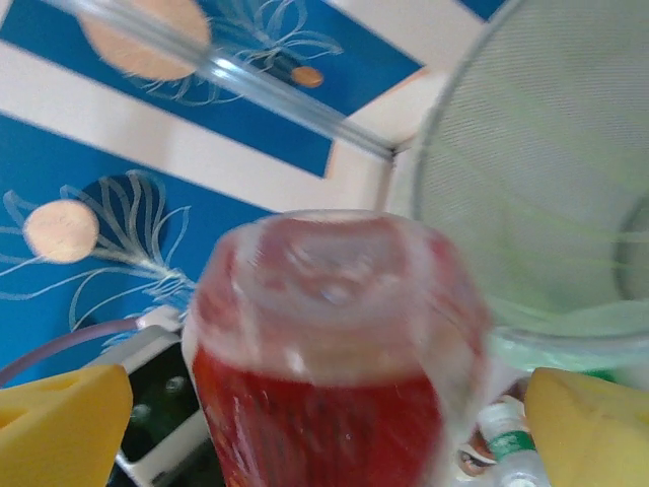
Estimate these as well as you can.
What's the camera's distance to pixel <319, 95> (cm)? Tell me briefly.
The distance between the lens and pixel <319, 95> is 82.8 cm.
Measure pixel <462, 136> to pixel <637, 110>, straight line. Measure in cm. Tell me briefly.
The vector from pixel <462, 136> to pixel <637, 110> has a length of 15.9 cm.
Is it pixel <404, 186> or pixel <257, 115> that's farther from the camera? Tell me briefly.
As for pixel <404, 186> and pixel <257, 115>, the farther away is pixel <257, 115>.
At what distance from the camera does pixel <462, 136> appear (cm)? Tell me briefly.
From where the picture was taken, pixel <462, 136> is about 33.7 cm away.
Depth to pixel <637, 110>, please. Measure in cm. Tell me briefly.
From the viewpoint of this photo, pixel <637, 110> is 34.6 cm away.
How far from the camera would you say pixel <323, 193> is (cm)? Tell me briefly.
The distance between the lens and pixel <323, 193> is 88.8 cm.
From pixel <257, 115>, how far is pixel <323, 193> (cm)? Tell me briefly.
Pixel <257, 115> and pixel <323, 193> are 21.7 cm apart.
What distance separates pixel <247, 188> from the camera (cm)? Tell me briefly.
The camera sees pixel <247, 188> at a depth of 80.4 cm.
